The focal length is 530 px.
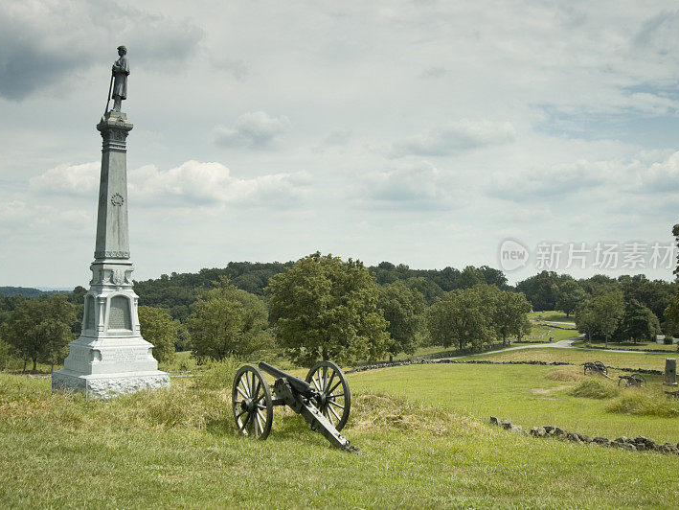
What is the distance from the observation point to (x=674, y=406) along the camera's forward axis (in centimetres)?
1768

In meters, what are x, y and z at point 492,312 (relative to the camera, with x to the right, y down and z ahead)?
(17.52, 6.65, 61.13)

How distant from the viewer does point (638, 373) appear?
32.7 m

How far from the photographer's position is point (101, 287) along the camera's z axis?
18112 millimetres

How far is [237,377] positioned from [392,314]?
1664 inches

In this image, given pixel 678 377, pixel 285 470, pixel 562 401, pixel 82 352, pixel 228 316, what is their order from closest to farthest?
pixel 285 470 → pixel 82 352 → pixel 562 401 → pixel 678 377 → pixel 228 316

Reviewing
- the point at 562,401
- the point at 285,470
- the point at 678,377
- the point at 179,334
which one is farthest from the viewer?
the point at 179,334

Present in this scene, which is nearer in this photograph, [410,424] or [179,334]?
[410,424]

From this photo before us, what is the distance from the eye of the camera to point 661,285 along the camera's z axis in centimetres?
6981

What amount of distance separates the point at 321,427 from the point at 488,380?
20065 mm

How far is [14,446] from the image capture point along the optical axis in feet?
26.5

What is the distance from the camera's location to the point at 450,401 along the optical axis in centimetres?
2013

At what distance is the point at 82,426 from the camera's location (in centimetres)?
1024

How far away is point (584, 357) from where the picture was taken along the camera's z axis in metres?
44.6

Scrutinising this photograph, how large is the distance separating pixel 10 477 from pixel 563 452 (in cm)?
966

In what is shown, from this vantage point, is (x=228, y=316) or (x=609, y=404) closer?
(x=609, y=404)

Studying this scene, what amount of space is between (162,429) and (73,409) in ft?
7.15

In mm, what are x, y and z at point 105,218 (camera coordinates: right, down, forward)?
(-8186, -1285, 18440)

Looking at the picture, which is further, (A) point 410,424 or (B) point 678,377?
(B) point 678,377

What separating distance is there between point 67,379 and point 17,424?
874cm

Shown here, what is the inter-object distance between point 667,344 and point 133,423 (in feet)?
207

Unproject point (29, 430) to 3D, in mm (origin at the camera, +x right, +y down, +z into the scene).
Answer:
(-5511, 3124, 9325)

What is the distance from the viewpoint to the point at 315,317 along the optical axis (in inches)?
1343
